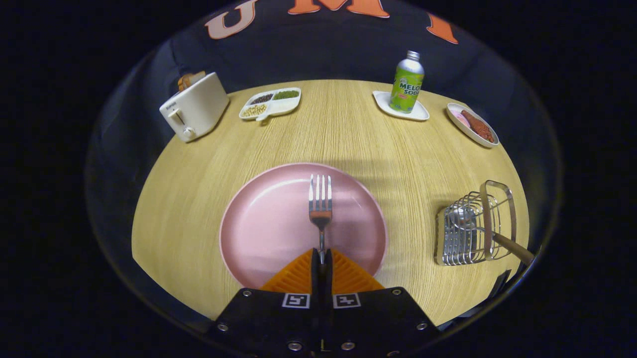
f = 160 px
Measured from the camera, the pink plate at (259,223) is 8.0 inches away.
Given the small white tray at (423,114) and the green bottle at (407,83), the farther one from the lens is the small white tray.
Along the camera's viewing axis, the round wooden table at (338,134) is 11.6 inches out.
